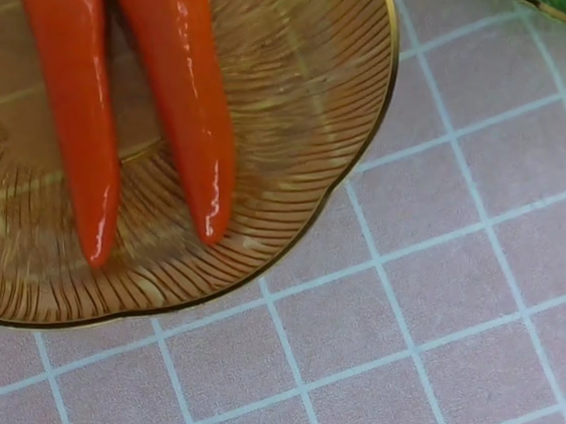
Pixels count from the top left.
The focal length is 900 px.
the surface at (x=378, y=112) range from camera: 14.1 inches.
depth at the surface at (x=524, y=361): 14.8 inches.
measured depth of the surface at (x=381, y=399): 14.5 inches.
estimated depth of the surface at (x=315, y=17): 15.3 inches.
